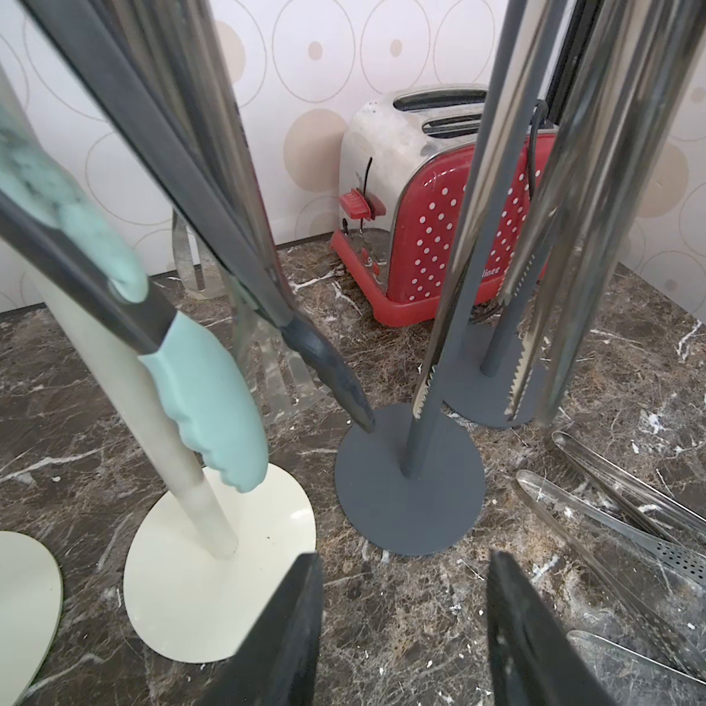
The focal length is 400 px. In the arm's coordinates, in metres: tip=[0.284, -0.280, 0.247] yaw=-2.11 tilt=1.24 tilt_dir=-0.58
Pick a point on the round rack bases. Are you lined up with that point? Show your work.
Round rack bases: at (412, 488)
Going straight down, the gripper lands at: (364, 692)
Error right in the picture: about 0.035 m
Error up in the picture: about 0.135 m
Picture right, in the arm's axes = (cos(yaw), sin(yaw)) = (cos(-2.11), sin(-2.11)) = (-0.513, -0.858)
Picture up, in the arm's axes = (-sin(yaw), cos(yaw)) = (0.858, -0.513)
Move = error right * picture right + error up * picture up = 0.035 * (-0.513, -0.858) + 0.135 * (0.858, -0.513) = (0.098, -0.099) m
Goal = tip + move = (0.284, -0.280) + (0.098, -0.099) = (0.382, -0.379) m
Distance to move = sqrt(0.098^2 + (-0.099)^2) = 0.139 m
Lined up (within 0.02 m)? 0.139 >= 0.02, so no
